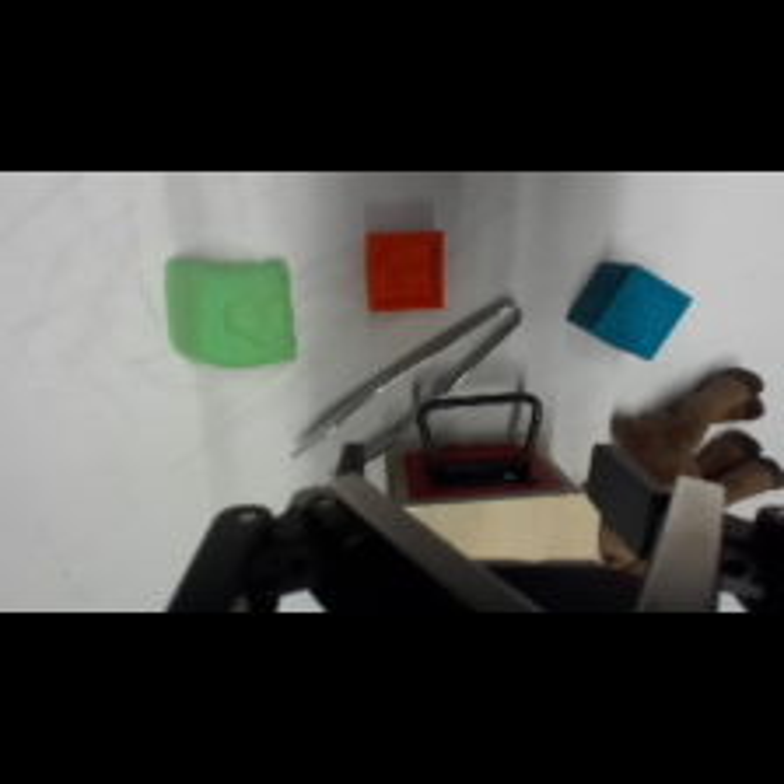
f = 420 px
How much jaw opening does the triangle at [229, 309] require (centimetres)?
approximately 9 cm
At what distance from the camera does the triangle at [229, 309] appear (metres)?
approximately 0.32 m
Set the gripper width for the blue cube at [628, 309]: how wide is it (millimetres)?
approximately 75 mm
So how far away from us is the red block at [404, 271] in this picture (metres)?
approximately 0.31 m
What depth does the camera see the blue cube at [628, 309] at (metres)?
approximately 0.34 m
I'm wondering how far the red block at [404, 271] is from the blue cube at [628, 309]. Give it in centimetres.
approximately 18 cm
